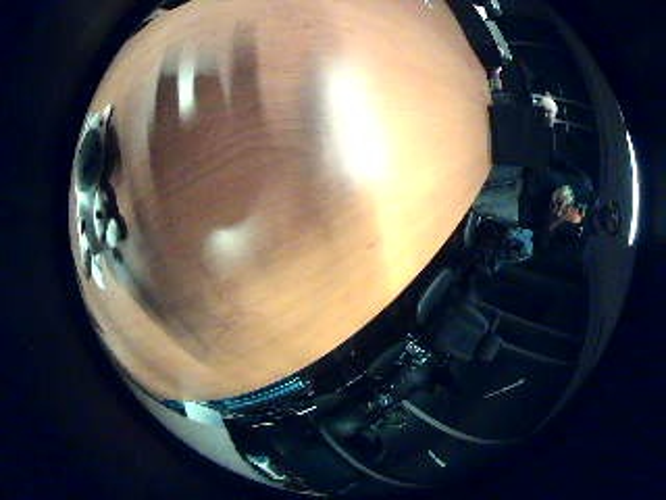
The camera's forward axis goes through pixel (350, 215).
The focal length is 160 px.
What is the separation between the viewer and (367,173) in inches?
5.76

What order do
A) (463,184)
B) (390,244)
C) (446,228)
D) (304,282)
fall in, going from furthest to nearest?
(463,184) > (446,228) > (390,244) > (304,282)

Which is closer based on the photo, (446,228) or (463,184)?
(446,228)

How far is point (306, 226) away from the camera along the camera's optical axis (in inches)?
4.80

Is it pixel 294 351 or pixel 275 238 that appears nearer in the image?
pixel 275 238

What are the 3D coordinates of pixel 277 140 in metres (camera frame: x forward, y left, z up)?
(0.095, 0.052, 0.051)

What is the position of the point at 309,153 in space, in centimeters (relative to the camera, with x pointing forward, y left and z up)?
(11.0, 3.3, 4.6)

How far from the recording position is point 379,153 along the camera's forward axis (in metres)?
0.150

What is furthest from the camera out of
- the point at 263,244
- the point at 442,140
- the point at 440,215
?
the point at 440,215

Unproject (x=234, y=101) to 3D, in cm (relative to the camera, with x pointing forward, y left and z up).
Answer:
(7.0, 7.8, 7.4)

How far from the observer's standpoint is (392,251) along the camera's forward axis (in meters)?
0.196

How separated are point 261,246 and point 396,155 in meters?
0.160

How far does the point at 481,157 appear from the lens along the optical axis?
1.418 ft

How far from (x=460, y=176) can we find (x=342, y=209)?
0.317m

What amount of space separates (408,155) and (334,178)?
107mm

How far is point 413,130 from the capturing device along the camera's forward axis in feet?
0.575

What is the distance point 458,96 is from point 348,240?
16.02 inches

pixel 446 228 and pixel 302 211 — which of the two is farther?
pixel 446 228

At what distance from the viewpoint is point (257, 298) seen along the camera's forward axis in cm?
10.6

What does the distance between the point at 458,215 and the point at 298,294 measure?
387 millimetres

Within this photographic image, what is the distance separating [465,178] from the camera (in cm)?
32.6

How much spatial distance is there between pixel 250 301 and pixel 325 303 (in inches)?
2.99

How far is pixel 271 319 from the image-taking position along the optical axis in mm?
116
